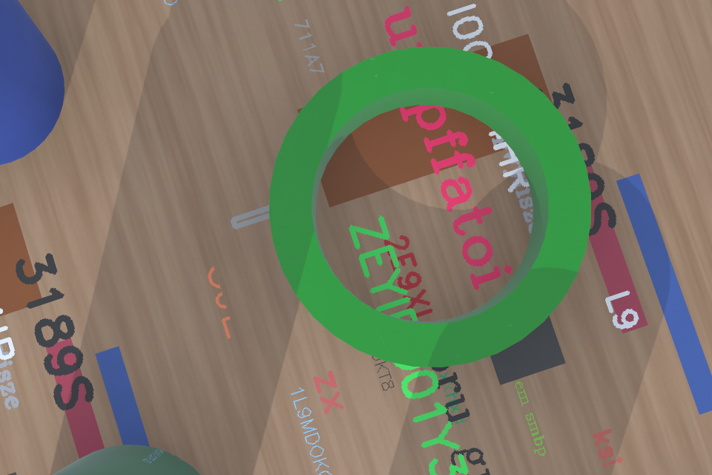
Tell me which of the spot at pixel (7, 1) and the spot at pixel (545, 162) is more distant from the lens. Use a full sentence.
Answer:
Checking the spot at pixel (7, 1) against the spot at pixel (545, 162), the farther from the camera turns out to be the spot at pixel (545, 162).
Please determine how far apart the spot at pixel (7, 1) and the spot at pixel (475, 346) are. In m, please. Use a full sentence.
Answer:
In the real scene, the spot at pixel (7, 1) and the spot at pixel (475, 346) are separated by 0.170 metres, point to point.
Distance of the spot at pixel (475, 346) from the lens in m? Use a full sentence.
Answer:
The distance between the lens and the spot at pixel (475, 346) is 0.260 metres.
What's the depth to the spot at pixel (460, 129) in m? Use a full sentence.
Answer:
The range from the camera to the spot at pixel (460, 129) is 0.289 metres.
depth from camera for the spot at pixel (656, 433)
In m, please. Use a full sentence.
Answer:
The spot at pixel (656, 433) lies at roughly 0.282 metres from the camera.
How far does the spot at pixel (54, 70) lie from the point of view of this shot in m? Use a full sentence.
Answer:
The photo places the spot at pixel (54, 70) at a depth of 0.277 metres.
The spot at pixel (545, 162) from the spot at pixel (54, 70), distance in m? Reply in plain English.
Answer:
Straight-line distance, the spot at pixel (545, 162) to the spot at pixel (54, 70): 0.166 metres.
